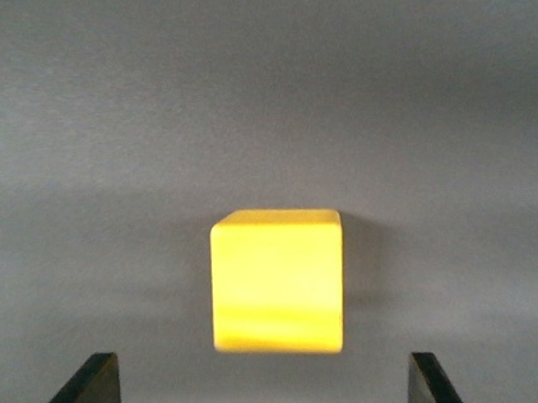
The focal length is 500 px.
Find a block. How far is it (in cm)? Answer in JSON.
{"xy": [277, 282], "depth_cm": 18.9}
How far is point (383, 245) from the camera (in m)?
0.231
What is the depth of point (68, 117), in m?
0.233
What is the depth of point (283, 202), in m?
0.232
